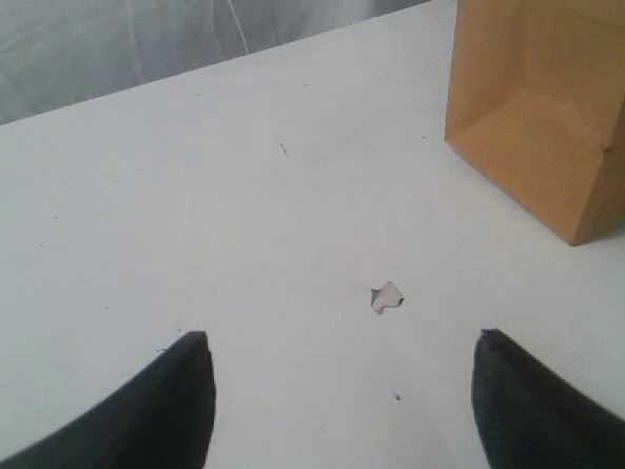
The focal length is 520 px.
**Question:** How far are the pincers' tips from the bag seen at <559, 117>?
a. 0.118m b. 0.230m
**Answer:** b

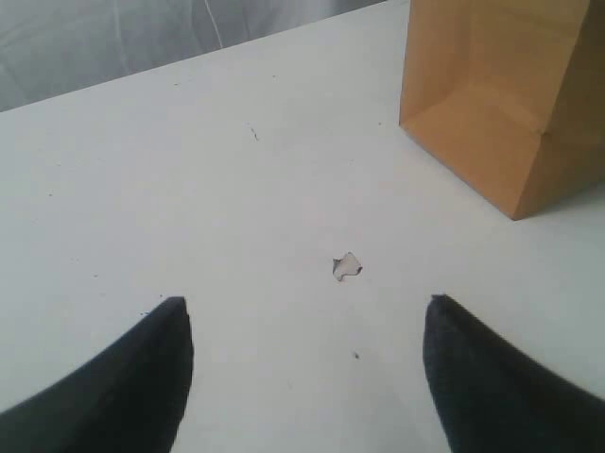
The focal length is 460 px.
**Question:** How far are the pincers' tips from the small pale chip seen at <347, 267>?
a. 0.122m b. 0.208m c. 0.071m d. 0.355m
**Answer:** b

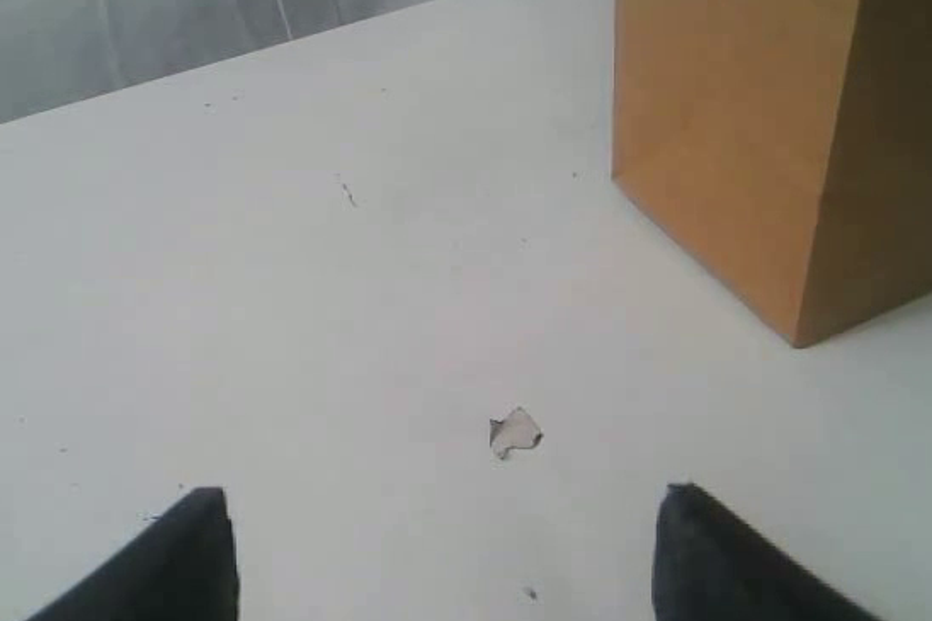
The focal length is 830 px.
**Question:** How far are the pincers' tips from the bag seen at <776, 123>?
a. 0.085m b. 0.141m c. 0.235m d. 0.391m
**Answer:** c

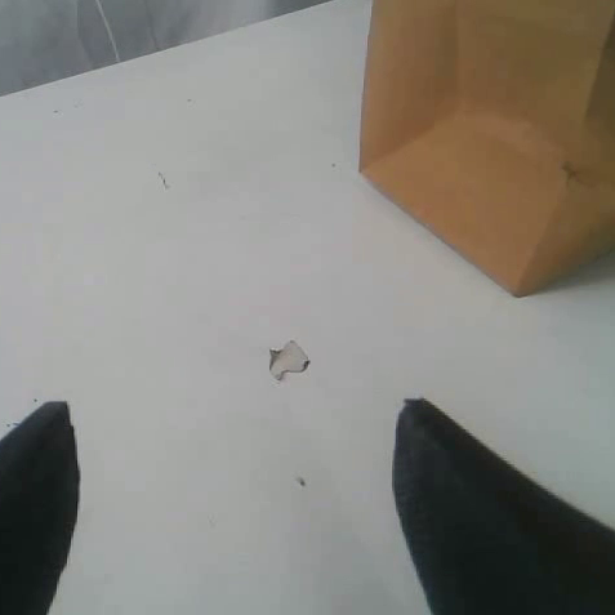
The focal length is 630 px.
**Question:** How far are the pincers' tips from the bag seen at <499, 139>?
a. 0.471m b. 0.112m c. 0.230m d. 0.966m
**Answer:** c

